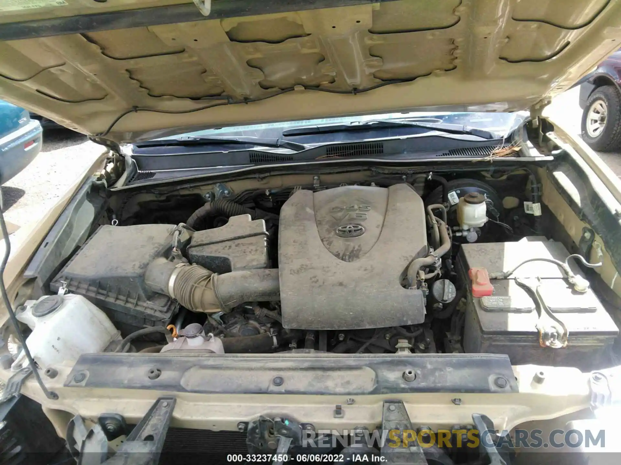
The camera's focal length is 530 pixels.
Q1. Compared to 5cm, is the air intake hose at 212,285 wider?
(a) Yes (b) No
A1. a

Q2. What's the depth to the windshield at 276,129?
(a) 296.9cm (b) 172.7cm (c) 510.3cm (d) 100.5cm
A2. b

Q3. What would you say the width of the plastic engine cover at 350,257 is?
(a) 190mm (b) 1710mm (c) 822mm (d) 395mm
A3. d

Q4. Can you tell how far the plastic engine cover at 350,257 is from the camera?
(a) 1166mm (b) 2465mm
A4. a

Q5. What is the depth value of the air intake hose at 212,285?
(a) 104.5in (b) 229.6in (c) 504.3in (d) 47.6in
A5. d

